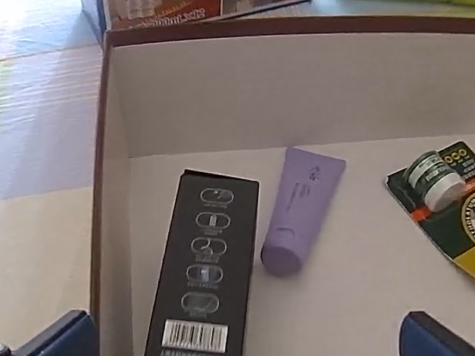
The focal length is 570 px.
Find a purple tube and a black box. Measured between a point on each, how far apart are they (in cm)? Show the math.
Purple tube: at (307, 176), depth ≈ 40.1 cm
Black box: at (198, 320), depth ≈ 25.3 cm
Offset across the image ≈ 9.4 cm
Depth offset = 40.1 - 25.3 = 14.8 cm
Distance = sqrt(offset across the image^2 + depth offset^2) = sqrt(9.4^2 + 14.8^2) = 17.5 cm
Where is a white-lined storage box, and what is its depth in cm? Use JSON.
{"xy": [371, 94], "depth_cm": 39.9}
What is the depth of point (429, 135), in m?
0.443
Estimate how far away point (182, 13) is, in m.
0.506
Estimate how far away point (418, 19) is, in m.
0.355
